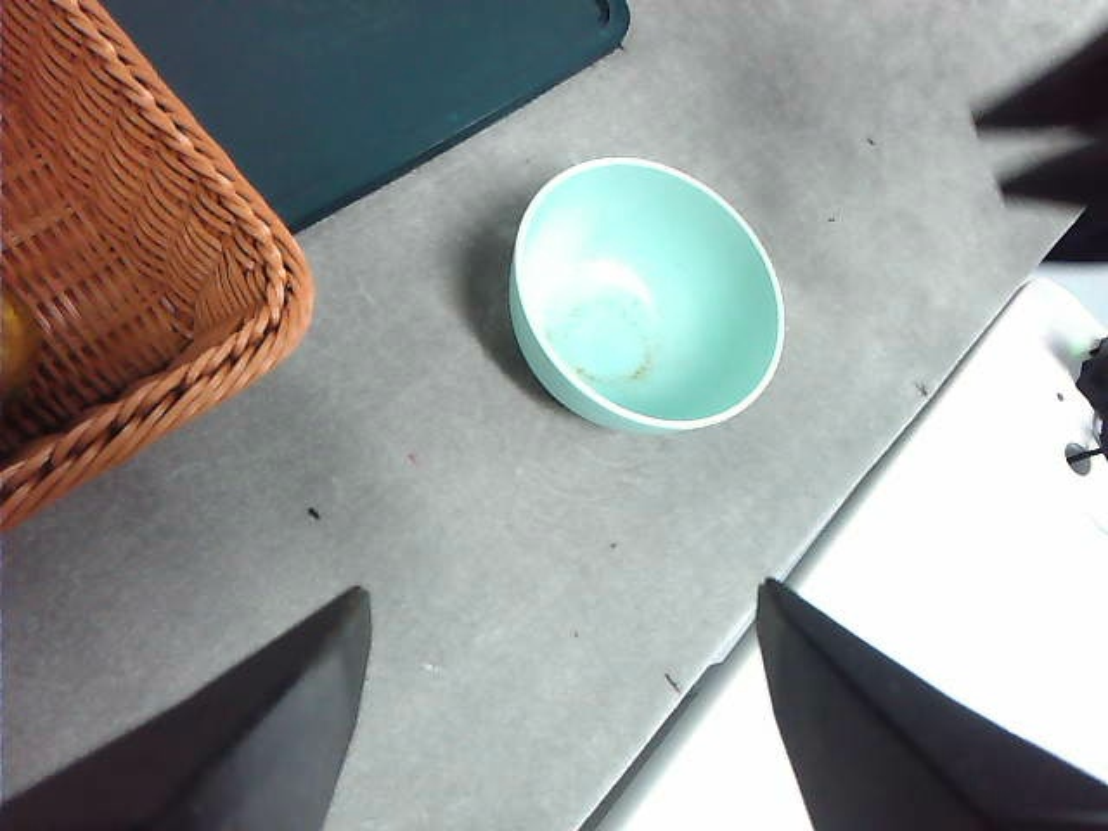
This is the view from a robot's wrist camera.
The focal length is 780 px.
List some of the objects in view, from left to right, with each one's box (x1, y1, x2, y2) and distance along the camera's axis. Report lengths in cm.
brown wicker basket: [0, 0, 313, 528], 29.2 cm
yellow fruit: [0, 291, 40, 402], 23.6 cm
dark teal tray: [106, 0, 630, 230], 34.8 cm
mint green bowl: [511, 158, 784, 433], 38.4 cm

